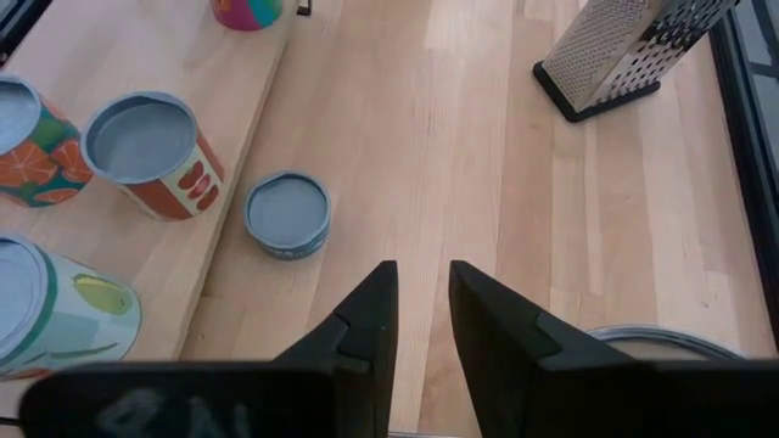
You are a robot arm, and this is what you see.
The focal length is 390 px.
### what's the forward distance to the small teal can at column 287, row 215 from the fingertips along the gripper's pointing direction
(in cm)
About 18.6 cm.

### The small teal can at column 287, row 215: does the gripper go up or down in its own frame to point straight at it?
Down.

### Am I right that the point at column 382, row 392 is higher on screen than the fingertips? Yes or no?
No.

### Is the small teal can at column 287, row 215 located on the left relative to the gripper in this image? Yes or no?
Yes.

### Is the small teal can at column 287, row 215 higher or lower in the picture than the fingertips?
Higher.

